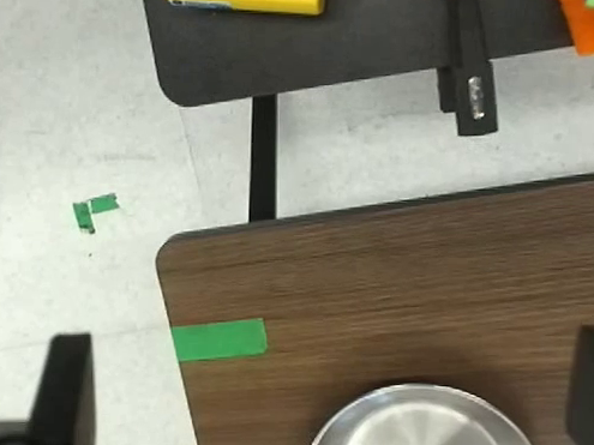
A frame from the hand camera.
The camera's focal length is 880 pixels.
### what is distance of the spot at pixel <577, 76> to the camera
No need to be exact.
Estimated at 121 centimeters.

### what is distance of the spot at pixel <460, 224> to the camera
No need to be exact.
Estimated at 52 centimeters.

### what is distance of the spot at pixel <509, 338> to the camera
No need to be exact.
Estimated at 54 centimeters.

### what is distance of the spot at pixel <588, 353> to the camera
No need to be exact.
Estimated at 16 centimeters.

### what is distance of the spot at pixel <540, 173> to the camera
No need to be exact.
Estimated at 125 centimeters.

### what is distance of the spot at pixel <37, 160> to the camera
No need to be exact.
Estimated at 133 centimeters.

